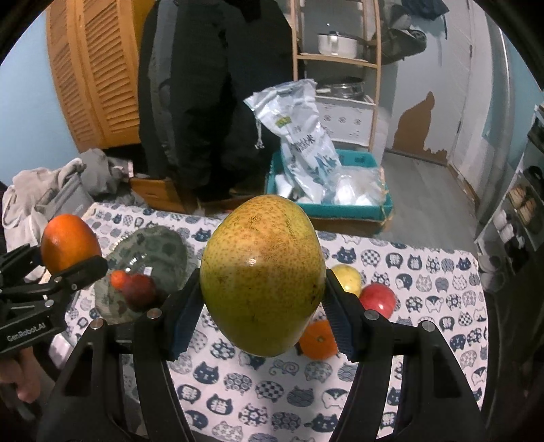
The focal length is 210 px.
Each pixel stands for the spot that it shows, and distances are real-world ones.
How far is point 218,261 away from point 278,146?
636mm

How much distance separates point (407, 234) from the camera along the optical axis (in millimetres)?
865

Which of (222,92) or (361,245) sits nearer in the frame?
(361,245)

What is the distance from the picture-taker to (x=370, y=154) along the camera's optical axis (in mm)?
639

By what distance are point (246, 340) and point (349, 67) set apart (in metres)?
1.043

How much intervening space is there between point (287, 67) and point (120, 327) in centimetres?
78.9

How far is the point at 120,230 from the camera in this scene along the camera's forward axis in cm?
49.1

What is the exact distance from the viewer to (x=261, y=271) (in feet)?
0.260

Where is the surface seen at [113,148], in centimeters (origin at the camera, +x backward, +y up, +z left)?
(-87.2, 38.4, 80.4)

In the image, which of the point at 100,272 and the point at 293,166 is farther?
the point at 293,166

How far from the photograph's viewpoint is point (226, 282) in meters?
0.082

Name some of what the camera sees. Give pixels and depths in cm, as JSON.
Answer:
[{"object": "yellow-green mango", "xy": [262, 275], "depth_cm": 7.9}, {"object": "red apple", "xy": [139, 292], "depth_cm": 30.8}, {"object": "plate", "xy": [153, 245], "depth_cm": 45.0}]

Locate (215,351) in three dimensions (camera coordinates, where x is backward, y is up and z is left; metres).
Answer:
(-0.269, -0.200, 0.072)

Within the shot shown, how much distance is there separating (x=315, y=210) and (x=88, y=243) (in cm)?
48.9

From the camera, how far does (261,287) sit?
7.8 cm

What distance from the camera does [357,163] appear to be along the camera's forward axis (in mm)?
673

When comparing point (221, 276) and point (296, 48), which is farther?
point (296, 48)

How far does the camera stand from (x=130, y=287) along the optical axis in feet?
1.013
